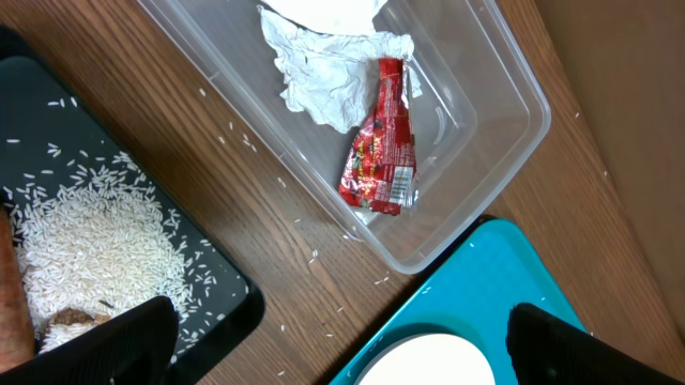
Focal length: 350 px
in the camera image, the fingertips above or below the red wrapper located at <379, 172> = below
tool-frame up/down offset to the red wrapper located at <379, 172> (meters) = down: 0.049
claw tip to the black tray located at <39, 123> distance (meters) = 0.275
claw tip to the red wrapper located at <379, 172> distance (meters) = 0.228
